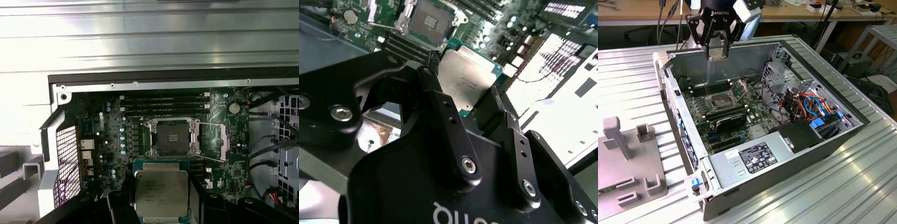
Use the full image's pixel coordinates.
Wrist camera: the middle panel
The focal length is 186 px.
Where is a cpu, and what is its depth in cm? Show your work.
Location: (468, 74)
Endpoints: (438, 66), (484, 92)
Span in pixels = √((484 - 438)² + (92 - 66)²) = 53 px
True span ≈ 4.3 cm
Distance from the camera = focal length × true span / span in pixels = 186 × 4.3 / 53 = 15.1 cm
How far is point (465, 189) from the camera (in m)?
0.064
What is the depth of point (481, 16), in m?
0.288
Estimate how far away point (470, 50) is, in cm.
13.9
